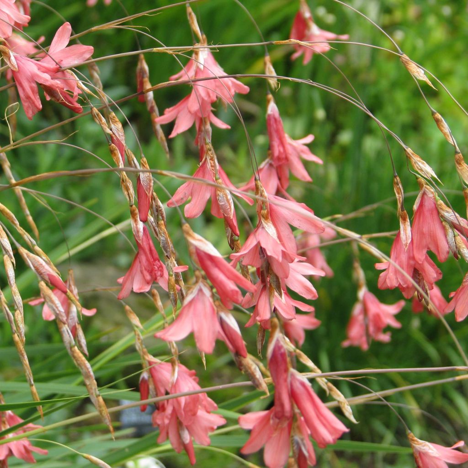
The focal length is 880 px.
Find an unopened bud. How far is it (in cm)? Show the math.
Pixel: (194, 23)
Edges: (187, 3), (200, 41)
Apparent size = √((200 − 187)² + (41 − 3)²) = 40 px
Physical size ≈ 1.8 cm
Distance from the camera = focal length × physical size / apparent size = 880 × 1.8 / 40 = 39.6 cm
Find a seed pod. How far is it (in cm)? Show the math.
Pixel: (53, 303)
Edges: (39, 281), (67, 327)
Apparent size = √((67 − 39)² + (327 − 281)²) = 54 px
Physical size ≈ 2.0 cm
Distance from the camera = focal length × physical size / apparent size = 880 × 2.0 / 54 = 32.6 cm
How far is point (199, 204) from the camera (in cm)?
35.2
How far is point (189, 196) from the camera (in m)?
0.356
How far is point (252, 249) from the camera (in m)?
0.337
